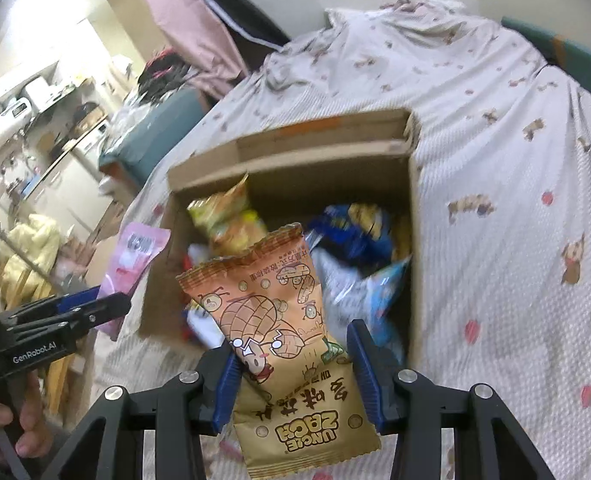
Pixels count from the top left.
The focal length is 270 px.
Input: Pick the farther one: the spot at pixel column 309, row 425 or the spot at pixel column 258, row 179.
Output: The farther one is the spot at pixel column 258, row 179.
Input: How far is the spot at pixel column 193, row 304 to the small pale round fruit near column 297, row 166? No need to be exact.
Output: I can't find the small pale round fruit in this picture.
